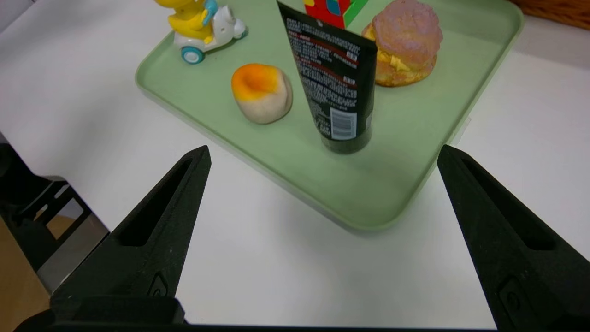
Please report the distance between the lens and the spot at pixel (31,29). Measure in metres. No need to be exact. The spot at pixel (31,29) sits about 0.55 metres away.
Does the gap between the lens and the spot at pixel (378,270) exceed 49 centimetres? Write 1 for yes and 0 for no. 0
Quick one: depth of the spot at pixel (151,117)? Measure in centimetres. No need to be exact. Looks like 37 centimetres.
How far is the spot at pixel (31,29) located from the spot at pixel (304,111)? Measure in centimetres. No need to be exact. They're about 59 centimetres apart.
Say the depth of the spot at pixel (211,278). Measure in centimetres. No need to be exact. 26 centimetres from the camera.
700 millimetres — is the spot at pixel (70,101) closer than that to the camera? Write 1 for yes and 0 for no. 1
